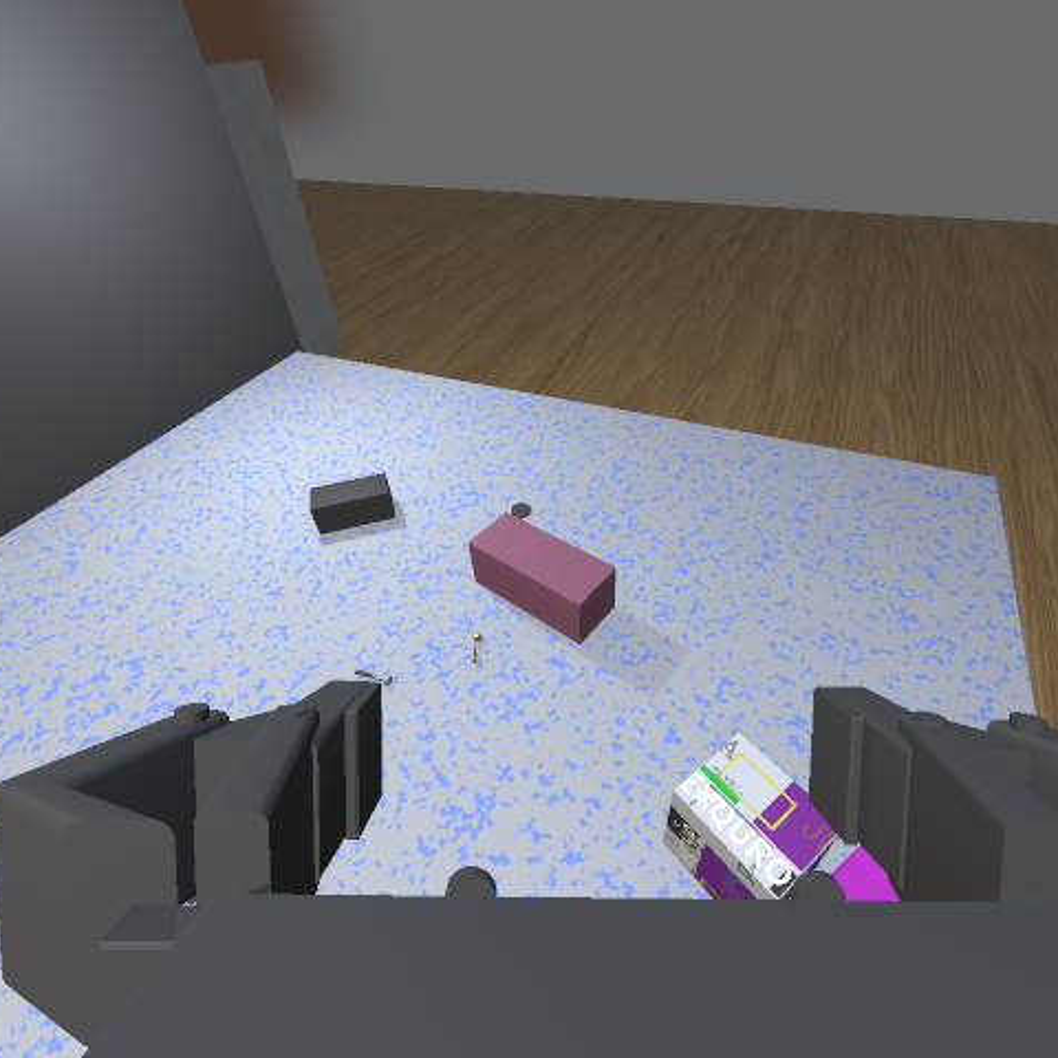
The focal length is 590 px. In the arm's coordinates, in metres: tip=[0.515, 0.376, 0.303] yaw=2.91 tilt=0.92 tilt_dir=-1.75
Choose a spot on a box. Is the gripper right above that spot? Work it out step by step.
Box: pixel (746, 825)
Spot straight below the gripper: (593, 1016)
Offset right in the picture ≈ 0.082 m
Offset up in the picture ≈ 0.067 m
Picture right, in the arm's axes = (cos(yaw), sin(yaw)) = (cos(2.91), sin(2.91)) = (-0.973, 0.230)
Picture up, in the arm's axes = (-sin(yaw), cos(yaw)) = (-0.230, -0.973)
Move = offset right × picture right + offset up × picture up = 0.082 × (-0.973, 0.230) + 0.067 × (-0.230, -0.973) = (-0.095, -0.046) m
Target = tip + move = (0.515, 0.376) + (-0.095, -0.046) = (0.420, 0.330) m
Distance to move = √((-0.095)² + (-0.046)²) = 0.106 m
Lined up (within 0.02 m)? 0.106 ≥ 0.02, so no
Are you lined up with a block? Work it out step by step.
Block: pixel (543, 576)
Spot straight below the gripper: (593, 1016)
Offset right in the picture ≈ -0.027 m
Offset up in the picture ≈ 0.269 m
Picture right, in the arm's axes = (cos(yaw), sin(yaw)) = (cos(2.91), sin(2.91)) = (-0.973, 0.230)
Picture up, in the arm's axes = (-sin(yaw), cos(yaw)) = (-0.230, -0.973)
Move = offset right × picture right + offset up × picture up = -0.027 × (-0.973, 0.230) + 0.269 × (-0.230, -0.973) = (-0.036, -0.268) m
Target = tip + move = (0.515, 0.376) + (-0.036, -0.268) = (0.479, 0.108) m
Distance to move = √((-0.036)² + (-0.268)²) = 0.270 m
Lined up (within 0.02 m)? 0.270 ≥ 0.02, so no
